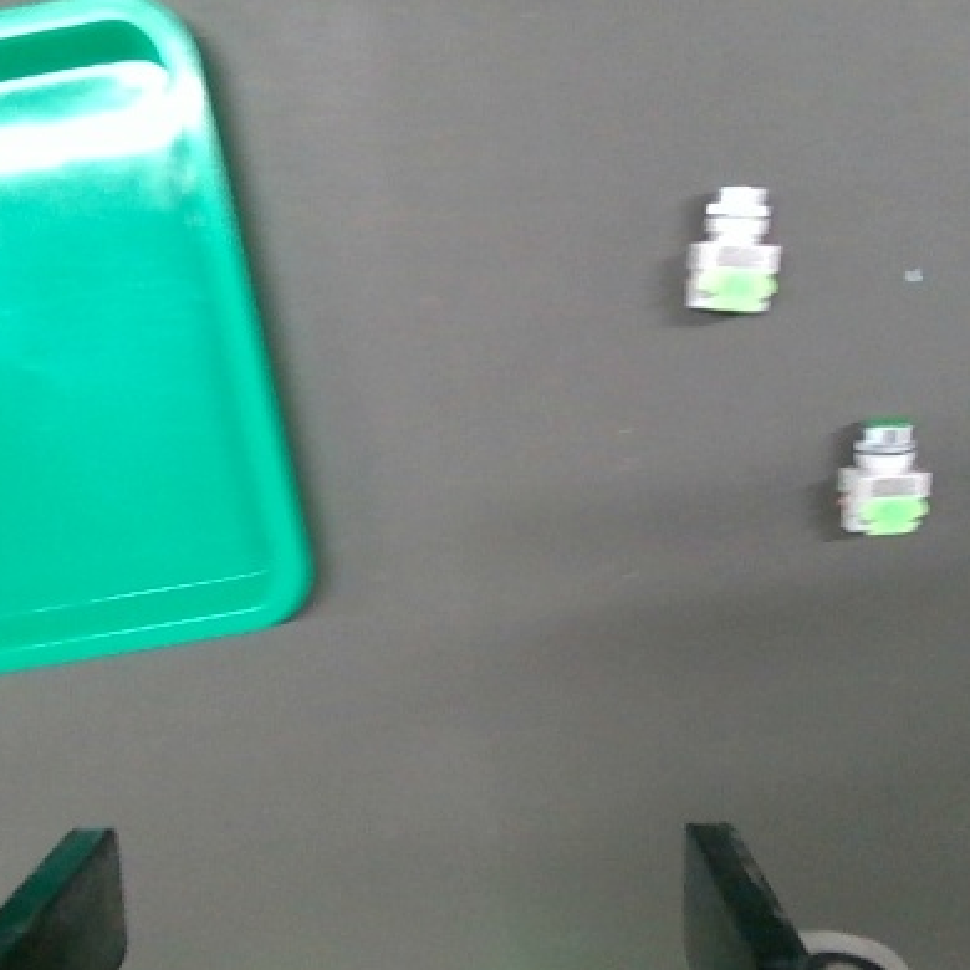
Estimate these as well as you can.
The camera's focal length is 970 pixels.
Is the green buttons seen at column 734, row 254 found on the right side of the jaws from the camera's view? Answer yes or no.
yes

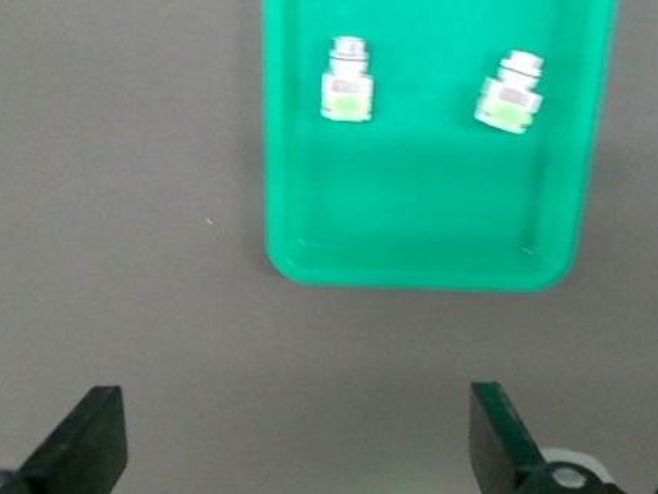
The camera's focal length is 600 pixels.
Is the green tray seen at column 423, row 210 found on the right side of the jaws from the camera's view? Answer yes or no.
yes

